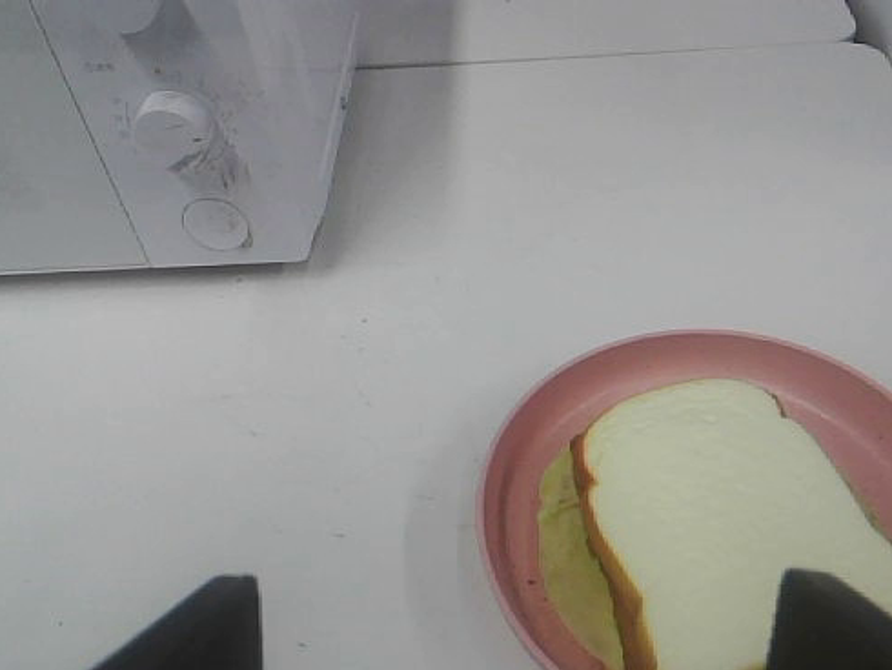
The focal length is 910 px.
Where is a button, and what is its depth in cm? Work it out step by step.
Pixel: (217, 226)
Opposite edges: (184, 224), (248, 224)
Span in the image = 248 - 184 = 64 px
Real span ≈ 3.5 cm
Depth = focal length * real span / span in the image = 910 * 3.5 / 64 = 49.8 cm
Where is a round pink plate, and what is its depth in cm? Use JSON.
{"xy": [881, 446], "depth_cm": 42.1}
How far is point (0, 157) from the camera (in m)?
0.476
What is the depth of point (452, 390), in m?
0.475
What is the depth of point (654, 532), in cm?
35.7
